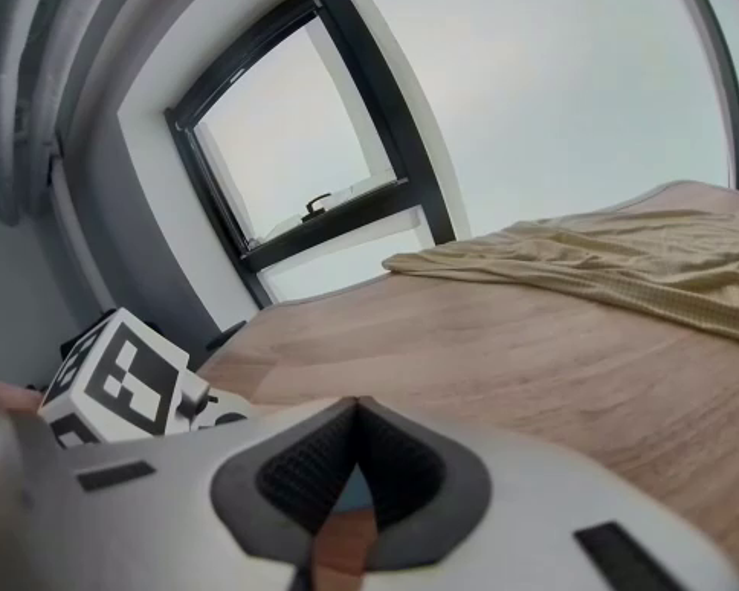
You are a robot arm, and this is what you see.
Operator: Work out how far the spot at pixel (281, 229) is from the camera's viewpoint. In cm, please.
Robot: 99.3 cm, roughly.
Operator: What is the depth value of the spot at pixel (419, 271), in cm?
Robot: Roughly 50.1 cm from the viewpoint.
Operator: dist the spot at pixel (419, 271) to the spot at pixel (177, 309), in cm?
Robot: I'd say 109.9 cm.
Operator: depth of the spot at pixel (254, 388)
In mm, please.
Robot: 356 mm, roughly.
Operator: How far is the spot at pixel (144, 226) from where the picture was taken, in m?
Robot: Roughly 0.707 m.
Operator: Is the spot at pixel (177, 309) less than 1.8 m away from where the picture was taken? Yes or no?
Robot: yes
